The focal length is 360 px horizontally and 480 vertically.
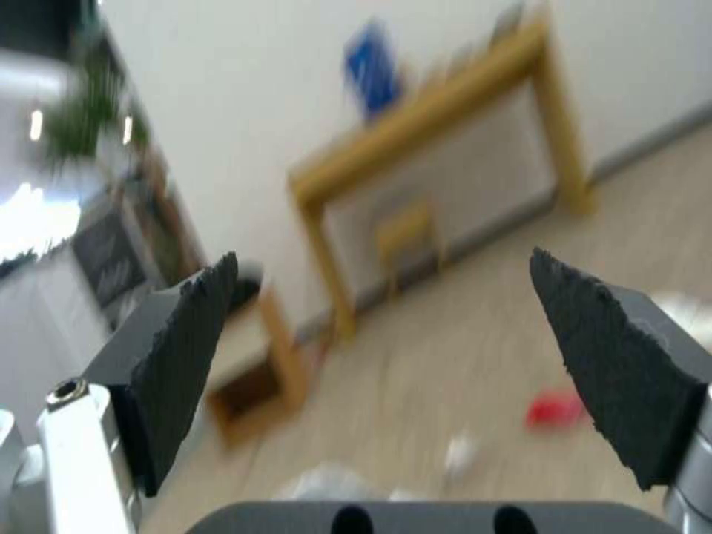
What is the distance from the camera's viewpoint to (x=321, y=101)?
7.682 ft

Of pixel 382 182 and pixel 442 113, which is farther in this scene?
pixel 382 182

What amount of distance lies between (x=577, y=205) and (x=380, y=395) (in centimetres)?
120.4

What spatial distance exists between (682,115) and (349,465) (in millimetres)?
2292

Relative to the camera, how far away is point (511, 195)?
2.21 metres

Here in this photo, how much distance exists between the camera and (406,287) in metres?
2.40

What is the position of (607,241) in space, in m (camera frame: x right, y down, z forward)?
(1.082, -0.088, 1.551)

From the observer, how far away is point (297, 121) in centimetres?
239.0

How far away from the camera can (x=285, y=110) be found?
2.40 meters

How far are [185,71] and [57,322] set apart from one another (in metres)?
1.41

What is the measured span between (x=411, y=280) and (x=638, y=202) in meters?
1.23

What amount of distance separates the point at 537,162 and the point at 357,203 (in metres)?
1.12

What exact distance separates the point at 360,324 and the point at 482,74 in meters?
1.29

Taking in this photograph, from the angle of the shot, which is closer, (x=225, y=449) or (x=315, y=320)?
(x=225, y=449)

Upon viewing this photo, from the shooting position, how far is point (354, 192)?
231.7 cm

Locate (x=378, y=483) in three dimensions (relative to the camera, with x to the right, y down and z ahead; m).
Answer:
(0.065, 0.489, 1.092)

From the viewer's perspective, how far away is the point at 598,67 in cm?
202.5

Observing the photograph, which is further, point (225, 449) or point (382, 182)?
point (382, 182)

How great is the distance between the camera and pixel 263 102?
2.42 meters

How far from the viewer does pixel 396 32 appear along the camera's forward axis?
2.18m

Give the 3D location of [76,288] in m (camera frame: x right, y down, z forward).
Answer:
(-1.683, 0.088, 2.140)
